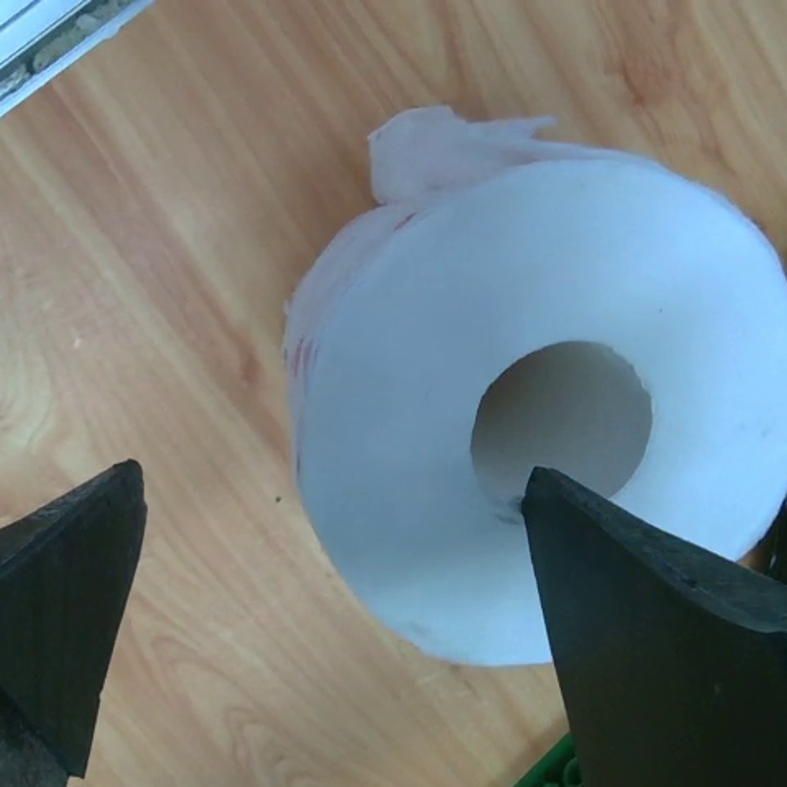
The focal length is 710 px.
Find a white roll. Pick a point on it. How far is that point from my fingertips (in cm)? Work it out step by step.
Where the fingertips would meet: at (334, 483), depth ≈ 14.9 cm
White roll: at (543, 315), depth ≈ 13.9 cm
Forward = object depth - fingertip depth = 13.9 - 14.9 = -1.0 cm
Right of the fingertips ≈ 4.1 cm
Down from the fingertips ≈ -3.4 cm
Distance = √(forward² + right² + down²) = √((-1.0)² + 4.1² + (-3.4)²) = 5.4 cm
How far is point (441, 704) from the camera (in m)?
0.291
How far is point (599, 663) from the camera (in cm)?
10.9
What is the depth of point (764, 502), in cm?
15.3
